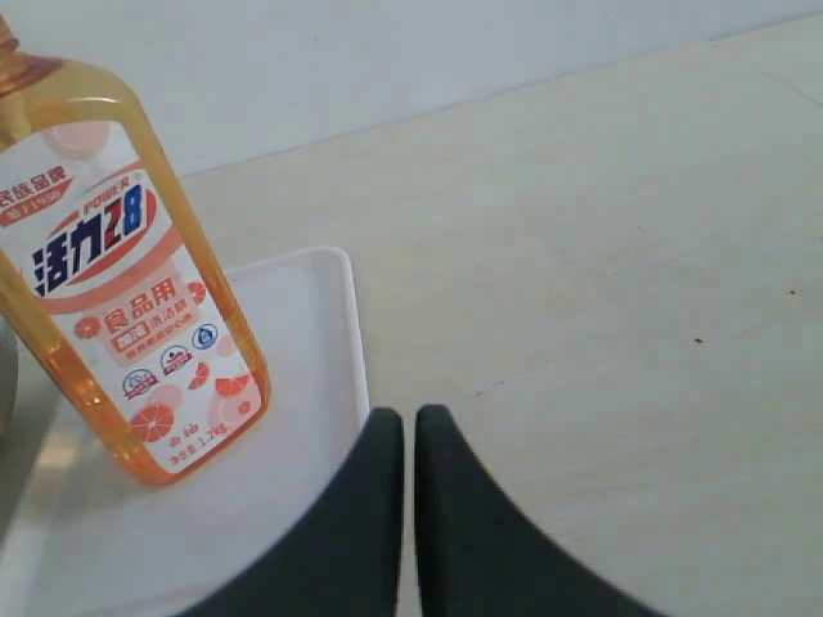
how far the white tray near (x=302, y=336) from gripper fingers
(in m)
0.314

Is the orange soap bottle near (x=124, y=283) to the gripper's left or to its right?
left

